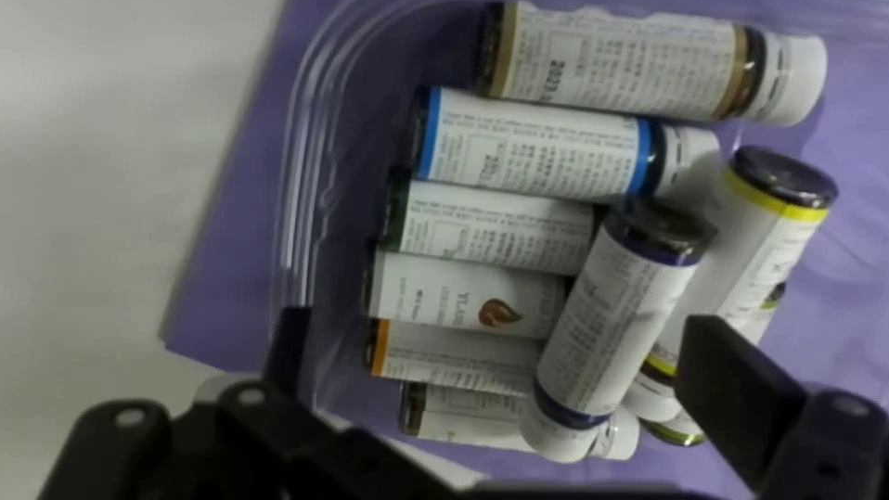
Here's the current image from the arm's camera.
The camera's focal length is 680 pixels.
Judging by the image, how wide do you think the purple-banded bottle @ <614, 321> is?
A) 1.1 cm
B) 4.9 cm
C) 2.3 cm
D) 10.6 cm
C) 2.3 cm
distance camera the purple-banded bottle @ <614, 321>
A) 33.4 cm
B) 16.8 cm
B) 16.8 cm
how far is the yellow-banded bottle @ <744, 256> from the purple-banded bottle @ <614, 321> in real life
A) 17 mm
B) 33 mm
B) 33 mm
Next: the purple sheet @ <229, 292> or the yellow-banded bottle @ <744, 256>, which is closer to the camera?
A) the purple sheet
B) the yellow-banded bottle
B) the yellow-banded bottle
